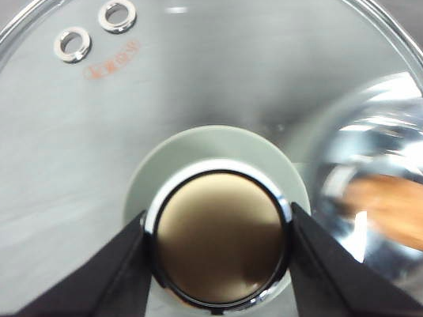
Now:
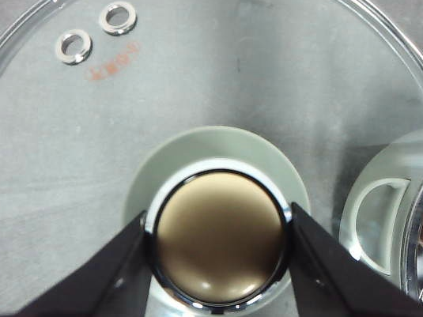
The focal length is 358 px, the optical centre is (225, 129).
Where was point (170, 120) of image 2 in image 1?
[80, 144]
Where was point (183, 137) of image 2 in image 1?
moved
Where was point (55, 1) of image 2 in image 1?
moved
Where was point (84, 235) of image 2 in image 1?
[9, 276]
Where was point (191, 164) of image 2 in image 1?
moved
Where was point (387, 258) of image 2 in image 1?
hidden
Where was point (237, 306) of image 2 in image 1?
moved
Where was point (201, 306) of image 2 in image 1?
moved
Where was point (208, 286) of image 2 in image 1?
moved
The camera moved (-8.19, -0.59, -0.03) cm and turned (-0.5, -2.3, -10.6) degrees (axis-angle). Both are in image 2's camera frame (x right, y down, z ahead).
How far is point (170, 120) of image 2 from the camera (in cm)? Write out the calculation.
In image 1: (80, 144)
Lens distortion: small
With the camera's turn undone = (80, 144) rotated by (0.5, 2.3, 10.6) degrees = (96, 115)
Shift in x = 96 - 170 = -74 px
Pixels from centre = 96 - 225 = -129 px
Depth = (focal length · move right - pixels from centre · move ahead) / shift = (358 · (-8.19) - (-129) · (-0.03)) / (-74) = (-2932.02 - 3.87) / (-74) = -2935.89 / (-74) = 39.7 cm
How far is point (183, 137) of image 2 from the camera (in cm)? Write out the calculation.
In image 1: it moved, so can't triangulate
Estimated depth ≈ 13.3 cm
